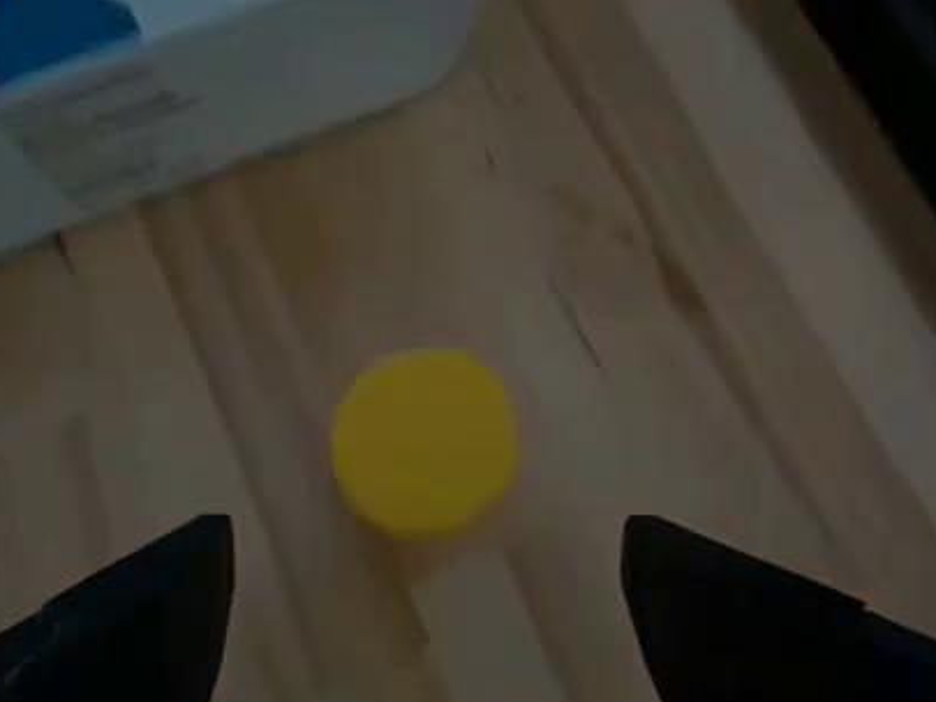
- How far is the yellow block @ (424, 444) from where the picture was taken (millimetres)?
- 113 millimetres
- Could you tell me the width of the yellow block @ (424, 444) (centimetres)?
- 3 centimetres
